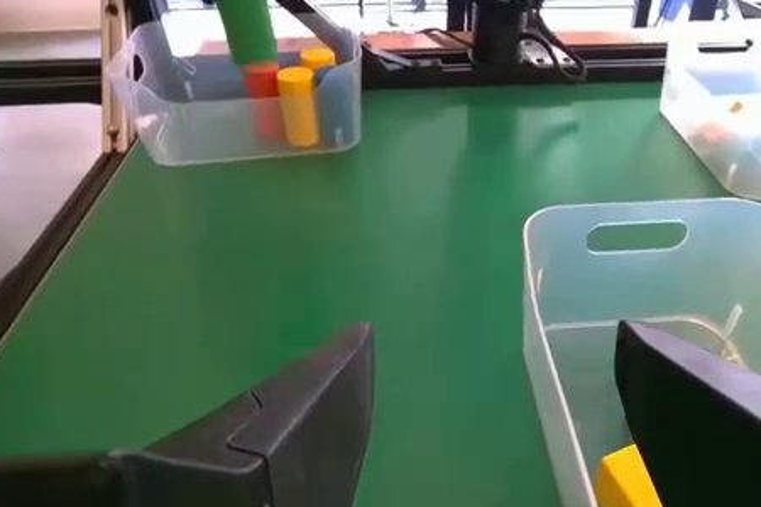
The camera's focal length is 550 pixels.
left/right + up/down from the gripper axis to the yellow block at (x=295, y=76)
1. 14.0 centimeters left and 2.9 centimeters down
2. 14.0 centimeters right and 2.9 centimeters up
3. 14.0 centimeters right and 2.9 centimeters down
4. 14.0 centimeters left and 2.9 centimeters up
4
how far is the yellow block at (x=295, y=76) in front of gripper along the direction its pointing
1. 55.2 centimeters
2. 37.6 centimeters
2
